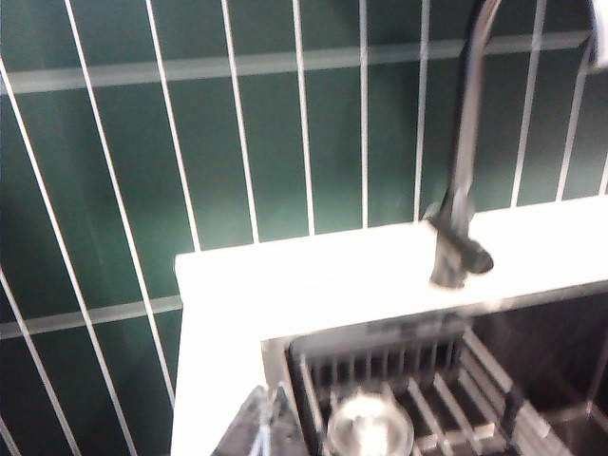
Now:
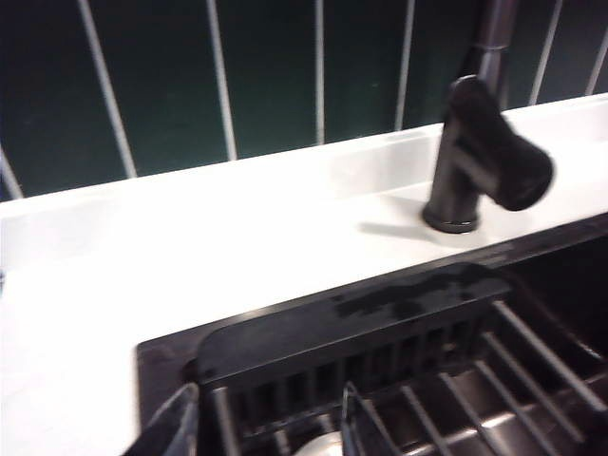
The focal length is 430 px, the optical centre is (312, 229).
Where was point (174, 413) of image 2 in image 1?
on the gripper
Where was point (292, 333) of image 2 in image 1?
[340, 339]
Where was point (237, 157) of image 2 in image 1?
[315, 233]
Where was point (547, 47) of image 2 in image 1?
[522, 173]
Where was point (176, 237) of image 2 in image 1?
[274, 280]
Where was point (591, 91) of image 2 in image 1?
[560, 198]
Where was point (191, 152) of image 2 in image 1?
[288, 231]
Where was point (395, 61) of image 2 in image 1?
[414, 183]
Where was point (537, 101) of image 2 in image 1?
[516, 204]
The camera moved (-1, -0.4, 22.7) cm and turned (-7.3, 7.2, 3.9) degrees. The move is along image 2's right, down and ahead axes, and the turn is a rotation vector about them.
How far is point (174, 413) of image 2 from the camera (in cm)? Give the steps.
Match in image 1: it moves with the camera, so can't triangulate
Depth ≈ 8.4 cm
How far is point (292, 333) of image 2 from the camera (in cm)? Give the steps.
Match in image 1: (340, 339)
Lens distortion: small
Without the rotation = (340, 339) rotated by (7.3, -7.2, -3.9) degrees = (291, 282)
Disparity in y = 282 - 333 = -51 px
Pixels from centre = 282 - 229 = 53 px
Depth = (focal length * move down - pixels from centre * move ahead) / disparity = (430 * (-0.4) - 53 * 22.7) / (-51) = (-172 - 1203.1) / (-51) = -1375.1 / (-51) = 27.0 cm
